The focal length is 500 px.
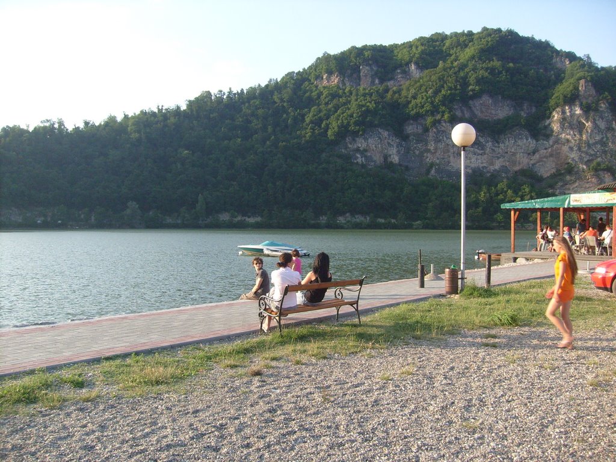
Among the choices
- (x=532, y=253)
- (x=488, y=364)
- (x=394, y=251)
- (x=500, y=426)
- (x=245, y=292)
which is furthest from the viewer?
(x=394, y=251)

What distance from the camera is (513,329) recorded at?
7559mm

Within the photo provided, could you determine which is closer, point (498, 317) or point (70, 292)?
point (498, 317)

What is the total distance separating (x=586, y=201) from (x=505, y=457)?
2110 cm

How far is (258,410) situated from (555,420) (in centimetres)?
240

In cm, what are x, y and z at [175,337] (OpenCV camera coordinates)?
(-183, 148, 688)

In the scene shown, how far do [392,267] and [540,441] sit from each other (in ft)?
75.8

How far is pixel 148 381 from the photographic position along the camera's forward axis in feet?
16.0

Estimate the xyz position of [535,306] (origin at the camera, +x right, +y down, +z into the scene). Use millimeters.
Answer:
(4263, 1413, 9281)

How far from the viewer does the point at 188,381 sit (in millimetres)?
4957

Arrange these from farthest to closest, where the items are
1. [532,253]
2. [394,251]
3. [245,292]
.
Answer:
[394,251] > [532,253] > [245,292]

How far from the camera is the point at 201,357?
5812mm

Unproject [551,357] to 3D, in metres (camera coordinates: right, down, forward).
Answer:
(2.94, 1.52, 5.98)

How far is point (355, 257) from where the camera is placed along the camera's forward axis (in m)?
33.4

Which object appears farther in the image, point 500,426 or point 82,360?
point 82,360

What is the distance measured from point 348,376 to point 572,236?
25599mm

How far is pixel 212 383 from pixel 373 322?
3.70 meters

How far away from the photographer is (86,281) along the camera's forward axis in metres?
20.7

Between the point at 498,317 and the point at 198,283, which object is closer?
the point at 498,317

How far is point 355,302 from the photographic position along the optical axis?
793 centimetres

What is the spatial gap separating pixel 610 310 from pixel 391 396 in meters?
6.51

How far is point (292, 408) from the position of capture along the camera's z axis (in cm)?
421

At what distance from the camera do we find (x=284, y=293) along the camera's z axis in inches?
272
